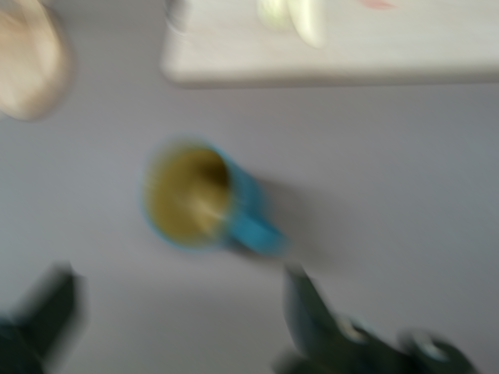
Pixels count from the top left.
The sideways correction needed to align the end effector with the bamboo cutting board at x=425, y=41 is 0.20 m right.
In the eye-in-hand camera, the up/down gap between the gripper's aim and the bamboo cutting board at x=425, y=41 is 0.15 m up.
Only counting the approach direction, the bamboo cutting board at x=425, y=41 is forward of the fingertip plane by 0.16 m.
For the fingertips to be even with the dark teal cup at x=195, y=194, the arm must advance 0.20 m.
